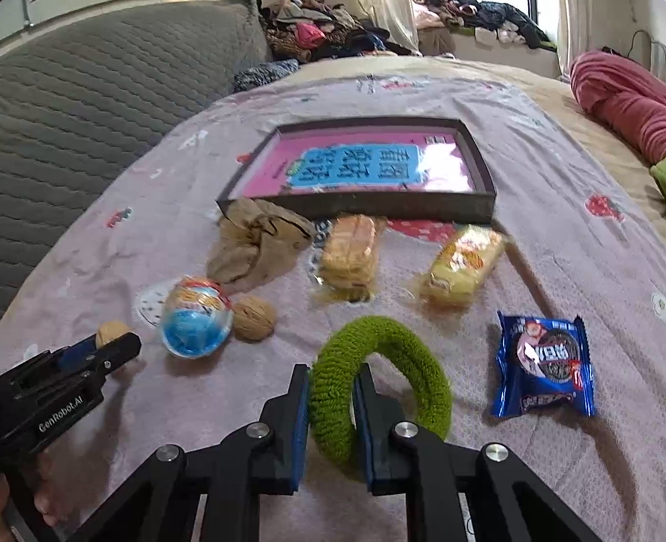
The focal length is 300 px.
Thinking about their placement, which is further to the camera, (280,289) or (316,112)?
(316,112)

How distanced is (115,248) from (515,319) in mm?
462

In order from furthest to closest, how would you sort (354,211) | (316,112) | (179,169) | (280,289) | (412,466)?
(316,112)
(179,169)
(354,211)
(280,289)
(412,466)

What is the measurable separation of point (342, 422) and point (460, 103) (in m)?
0.623

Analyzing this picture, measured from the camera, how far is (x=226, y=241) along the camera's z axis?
262 millimetres

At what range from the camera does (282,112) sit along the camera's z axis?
576 millimetres

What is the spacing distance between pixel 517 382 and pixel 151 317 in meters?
0.293

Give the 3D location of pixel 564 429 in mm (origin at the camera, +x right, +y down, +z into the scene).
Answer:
(143, 93, 120)

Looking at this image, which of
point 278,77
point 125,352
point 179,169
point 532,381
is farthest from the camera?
point 278,77

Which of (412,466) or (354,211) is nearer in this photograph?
(412,466)

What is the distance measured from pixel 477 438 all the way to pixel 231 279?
21.7 cm

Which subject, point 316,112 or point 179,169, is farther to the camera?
point 316,112

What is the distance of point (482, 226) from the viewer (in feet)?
0.881

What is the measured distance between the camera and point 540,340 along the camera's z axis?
5.69 inches

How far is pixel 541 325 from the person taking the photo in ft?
0.497

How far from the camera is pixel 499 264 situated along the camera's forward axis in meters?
0.220

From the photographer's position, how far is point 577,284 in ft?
0.619

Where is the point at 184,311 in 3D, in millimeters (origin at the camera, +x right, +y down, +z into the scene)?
(-99, 25, 180)

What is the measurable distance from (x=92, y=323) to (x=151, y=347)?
0.392 ft

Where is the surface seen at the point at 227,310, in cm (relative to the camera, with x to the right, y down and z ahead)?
(-7.8, 2.8, 20.8)

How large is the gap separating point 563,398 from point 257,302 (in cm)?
21.5

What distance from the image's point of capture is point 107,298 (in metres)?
0.269

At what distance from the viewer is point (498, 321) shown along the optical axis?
0.597 feet
